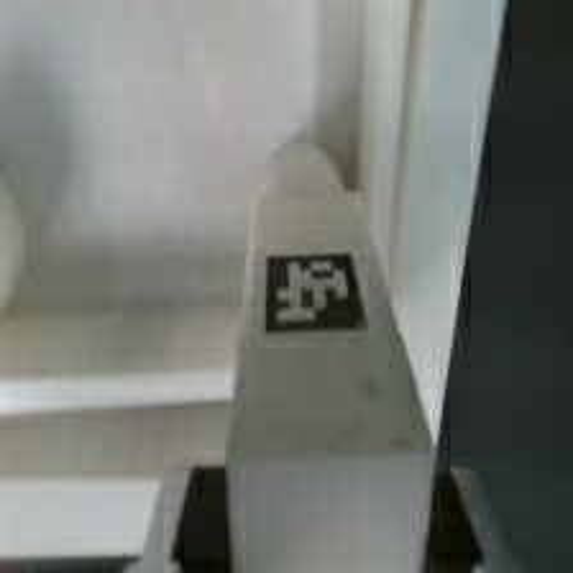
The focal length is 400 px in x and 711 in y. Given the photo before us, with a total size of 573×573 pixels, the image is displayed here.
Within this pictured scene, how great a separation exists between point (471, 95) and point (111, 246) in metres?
0.120

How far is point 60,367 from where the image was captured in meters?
0.142

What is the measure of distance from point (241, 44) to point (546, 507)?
18.6cm

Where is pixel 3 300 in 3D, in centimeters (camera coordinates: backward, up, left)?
(-14.6, -0.4, 10.4)

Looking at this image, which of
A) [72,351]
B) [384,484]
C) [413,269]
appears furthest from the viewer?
[72,351]

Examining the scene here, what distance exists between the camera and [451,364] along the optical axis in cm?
17.1

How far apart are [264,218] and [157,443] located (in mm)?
76

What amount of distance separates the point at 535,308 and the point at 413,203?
0.082 m

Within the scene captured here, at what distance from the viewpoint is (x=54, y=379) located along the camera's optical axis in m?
0.140

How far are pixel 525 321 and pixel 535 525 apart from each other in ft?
0.229

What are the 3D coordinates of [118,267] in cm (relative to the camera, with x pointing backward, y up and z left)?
(-14.7, 0.3, 6.2)

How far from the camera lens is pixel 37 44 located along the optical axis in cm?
12.5

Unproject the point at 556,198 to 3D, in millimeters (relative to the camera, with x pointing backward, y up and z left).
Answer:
(-154, 18, -101)

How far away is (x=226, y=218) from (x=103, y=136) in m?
0.043

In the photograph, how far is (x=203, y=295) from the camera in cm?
15.2

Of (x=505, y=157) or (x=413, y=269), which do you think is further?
(x=505, y=157)

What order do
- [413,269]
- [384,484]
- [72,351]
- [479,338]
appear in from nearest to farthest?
1. [384,484]
2. [413,269]
3. [72,351]
4. [479,338]

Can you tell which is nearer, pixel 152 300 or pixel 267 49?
pixel 267 49

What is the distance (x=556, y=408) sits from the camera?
18.0cm

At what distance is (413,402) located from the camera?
0.222 feet

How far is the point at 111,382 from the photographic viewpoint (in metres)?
0.141

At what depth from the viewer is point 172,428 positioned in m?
0.154
